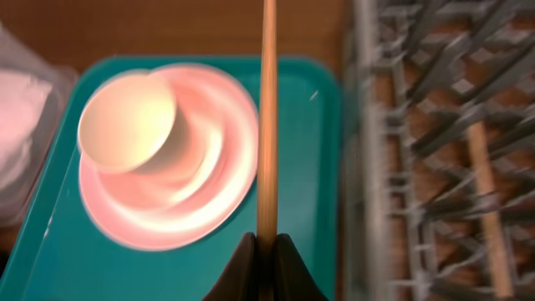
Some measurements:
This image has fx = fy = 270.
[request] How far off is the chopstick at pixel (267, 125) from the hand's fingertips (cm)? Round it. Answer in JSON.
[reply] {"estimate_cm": 4}
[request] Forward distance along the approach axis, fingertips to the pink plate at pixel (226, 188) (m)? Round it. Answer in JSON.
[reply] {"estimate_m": 0.14}
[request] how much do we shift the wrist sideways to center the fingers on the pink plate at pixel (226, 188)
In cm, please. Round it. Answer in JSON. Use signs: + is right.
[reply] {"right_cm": -4}
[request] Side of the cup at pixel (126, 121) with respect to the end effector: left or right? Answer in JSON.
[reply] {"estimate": "left"}
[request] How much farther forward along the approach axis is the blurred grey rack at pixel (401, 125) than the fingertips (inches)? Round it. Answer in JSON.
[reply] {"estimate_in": 6}
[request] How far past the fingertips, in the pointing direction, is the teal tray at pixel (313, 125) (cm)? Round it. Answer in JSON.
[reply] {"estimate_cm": 19}
